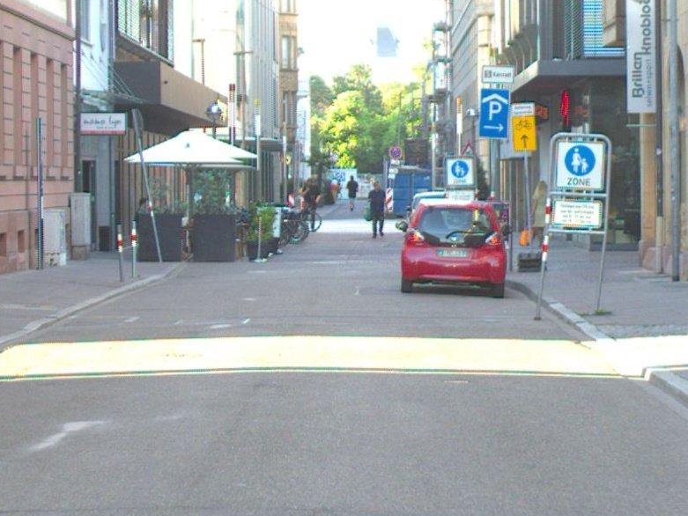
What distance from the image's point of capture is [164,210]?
207 ft

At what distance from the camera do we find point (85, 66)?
6138cm

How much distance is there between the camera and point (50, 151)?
5581 centimetres

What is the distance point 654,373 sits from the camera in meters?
27.2

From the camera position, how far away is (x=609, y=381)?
2553 cm

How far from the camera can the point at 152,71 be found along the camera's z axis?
73877mm

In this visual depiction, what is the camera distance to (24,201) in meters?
51.8

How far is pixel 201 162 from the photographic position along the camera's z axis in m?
70.2

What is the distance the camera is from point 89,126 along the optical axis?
6376 cm

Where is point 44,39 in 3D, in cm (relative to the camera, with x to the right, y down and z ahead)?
(-543, -394, 5481)

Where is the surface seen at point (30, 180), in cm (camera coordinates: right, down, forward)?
(-543, -135, 5223)

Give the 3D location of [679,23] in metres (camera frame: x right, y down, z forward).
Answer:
(5.59, -3.88, 50.27)
